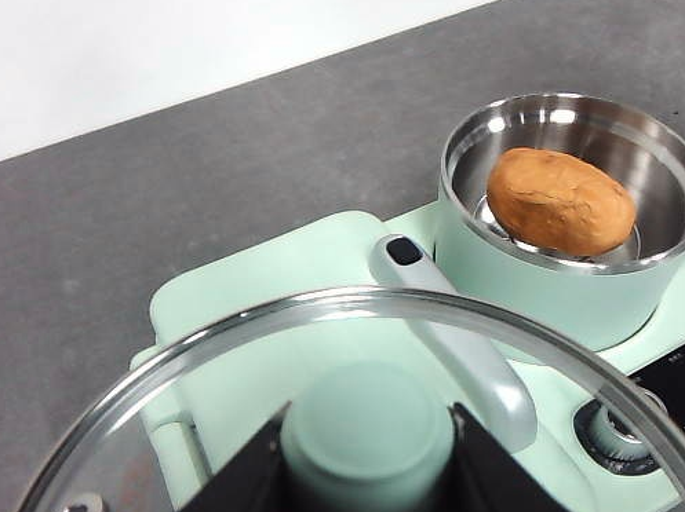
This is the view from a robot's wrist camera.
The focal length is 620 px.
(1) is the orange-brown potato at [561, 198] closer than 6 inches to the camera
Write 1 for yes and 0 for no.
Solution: 0
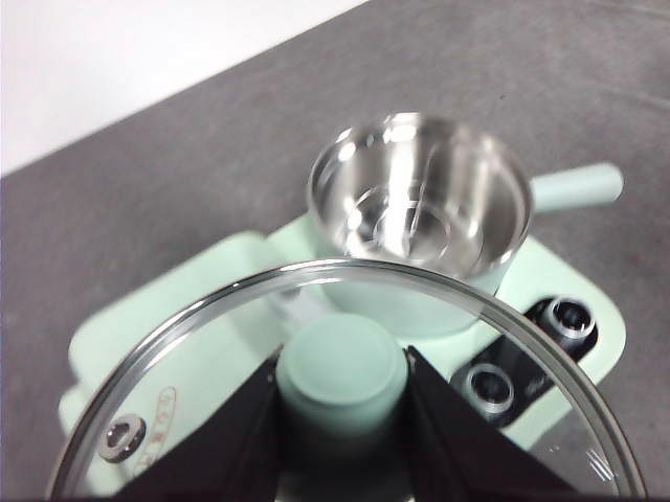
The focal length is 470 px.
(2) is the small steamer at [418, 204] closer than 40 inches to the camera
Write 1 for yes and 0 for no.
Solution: 1
